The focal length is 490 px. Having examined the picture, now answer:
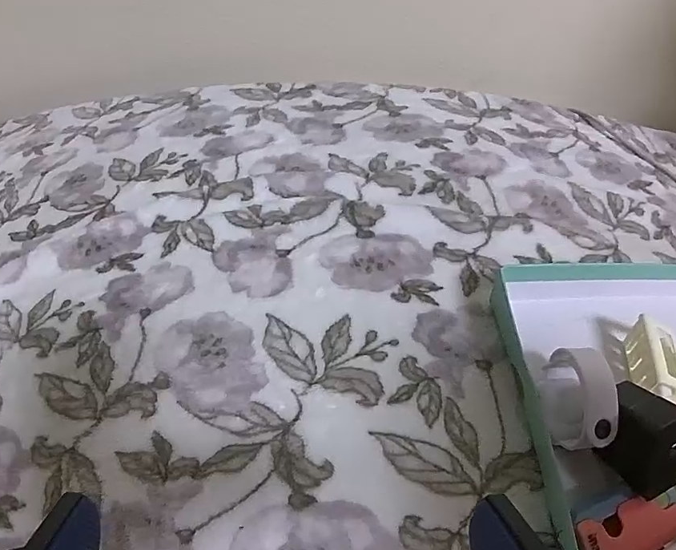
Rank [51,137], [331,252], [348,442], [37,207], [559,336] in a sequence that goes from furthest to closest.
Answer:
1. [51,137]
2. [37,207]
3. [331,252]
4. [559,336]
5. [348,442]

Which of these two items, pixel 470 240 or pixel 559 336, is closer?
pixel 559 336

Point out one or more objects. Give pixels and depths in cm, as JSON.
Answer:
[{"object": "tray", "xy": [525, 375], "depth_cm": 24.8}, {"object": "floral blanket", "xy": [204, 335], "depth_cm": 29.4}]

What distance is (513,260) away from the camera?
341mm

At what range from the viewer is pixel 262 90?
534mm

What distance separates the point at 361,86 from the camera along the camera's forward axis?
53.2 cm

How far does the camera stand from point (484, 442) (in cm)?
24.6

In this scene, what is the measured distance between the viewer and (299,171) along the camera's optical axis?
39.7 centimetres

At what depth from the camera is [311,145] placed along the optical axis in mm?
444

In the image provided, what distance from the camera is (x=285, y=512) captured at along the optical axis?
21.8 centimetres

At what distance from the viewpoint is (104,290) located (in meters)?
0.322

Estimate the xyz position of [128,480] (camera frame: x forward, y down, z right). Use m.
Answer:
(0.225, 0.106, -0.110)

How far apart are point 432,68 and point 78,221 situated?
16.58 inches

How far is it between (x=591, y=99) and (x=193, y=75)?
1.632ft

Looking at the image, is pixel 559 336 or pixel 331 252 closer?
pixel 559 336

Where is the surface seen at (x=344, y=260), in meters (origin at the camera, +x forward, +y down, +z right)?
(0.338, -0.010, 0.005)

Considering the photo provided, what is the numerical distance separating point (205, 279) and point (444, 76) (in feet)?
1.301

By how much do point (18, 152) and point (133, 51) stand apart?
18.7 centimetres
